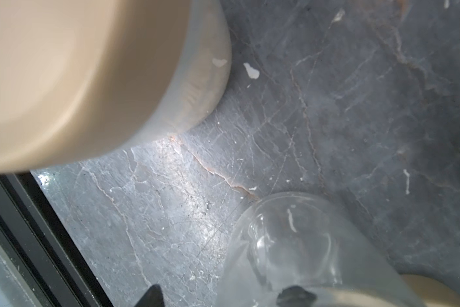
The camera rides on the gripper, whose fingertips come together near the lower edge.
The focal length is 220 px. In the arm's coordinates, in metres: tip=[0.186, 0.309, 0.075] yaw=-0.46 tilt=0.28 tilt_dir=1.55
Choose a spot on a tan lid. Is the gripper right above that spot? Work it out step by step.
Tan lid: pixel (448, 306)
Where the gripper would land: (235, 226)
Gap right in the picture ≈ 0.130 m
Gap up in the picture ≈ -0.032 m
Picture right, in the arm's axes = (cos(yaw), sin(yaw)) = (cos(-0.46), sin(-0.46)) = (0.896, -0.444)
Picture up, in the arm's axes = (-sin(yaw), cos(yaw)) = (0.444, 0.896)
Move = gap right * picture right + gap up * picture up = 0.130 * (0.896, -0.444) + (-0.032) * (0.444, 0.896) = (0.102, -0.086) m
New position = tip + move = (0.186, 0.309) + (0.102, -0.086) = (0.288, 0.223) m
Distance to move = sqrt(0.102^2 + (-0.086)^2) = 0.133 m
Lined up (within 0.02 m)? 0.133 >= 0.02, so no
